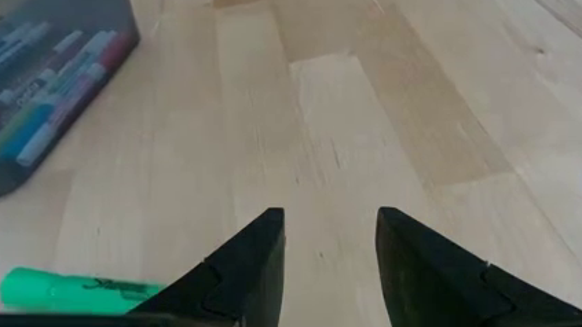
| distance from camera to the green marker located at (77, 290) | 18.9 cm |
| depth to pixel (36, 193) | 25.6 cm |
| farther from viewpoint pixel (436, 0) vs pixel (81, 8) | pixel (436, 0) |
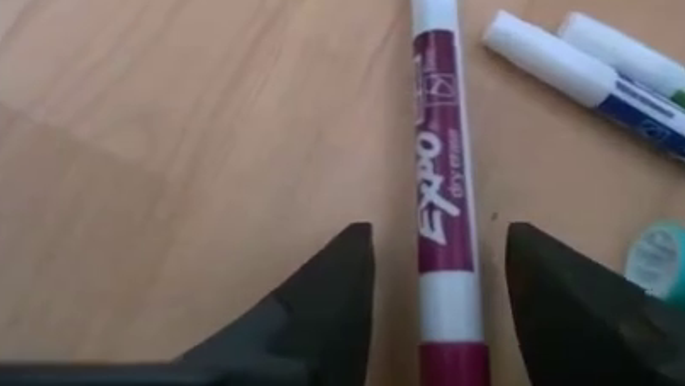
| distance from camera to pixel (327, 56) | 11.6 cm |
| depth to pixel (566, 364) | 7.7 cm |
